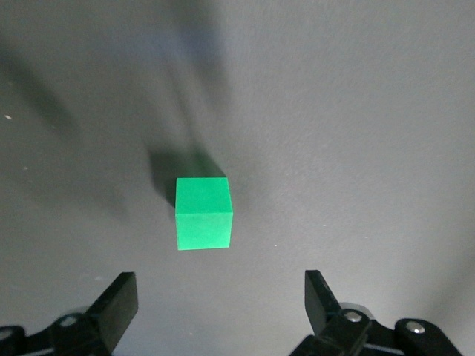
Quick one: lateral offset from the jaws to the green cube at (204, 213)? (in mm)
11 mm left
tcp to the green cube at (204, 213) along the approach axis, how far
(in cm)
1.4 cm
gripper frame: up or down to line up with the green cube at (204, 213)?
up
